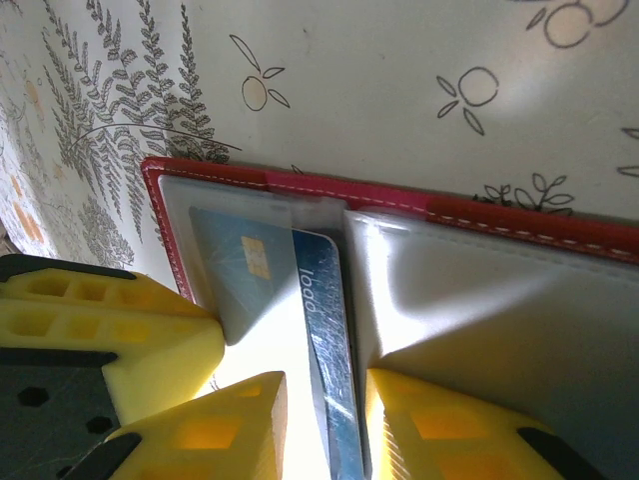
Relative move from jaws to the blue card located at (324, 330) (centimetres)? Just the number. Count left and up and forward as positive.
(0.1, 1.2, 0.7)
